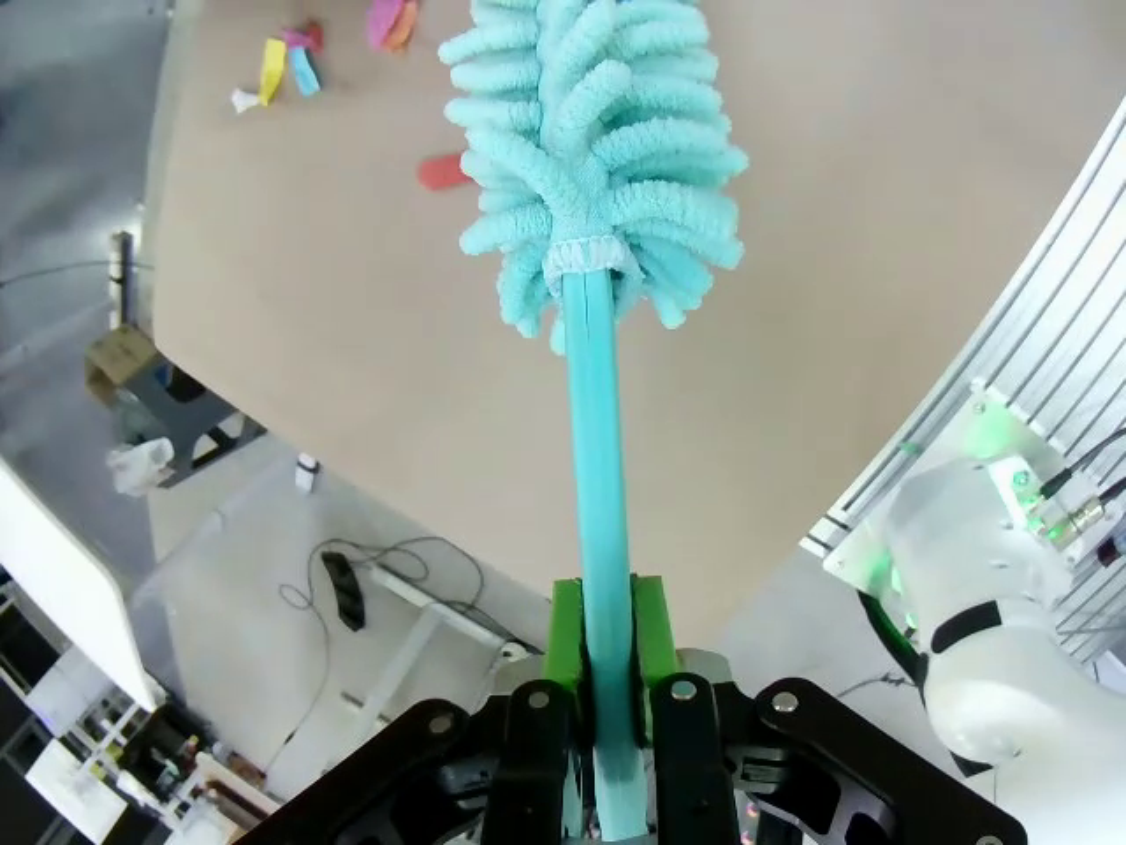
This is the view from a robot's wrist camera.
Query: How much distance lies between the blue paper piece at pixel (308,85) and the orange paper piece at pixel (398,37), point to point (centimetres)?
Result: 8.0
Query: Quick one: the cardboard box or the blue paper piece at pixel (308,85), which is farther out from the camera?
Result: cardboard box
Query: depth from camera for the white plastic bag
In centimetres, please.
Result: 137.9
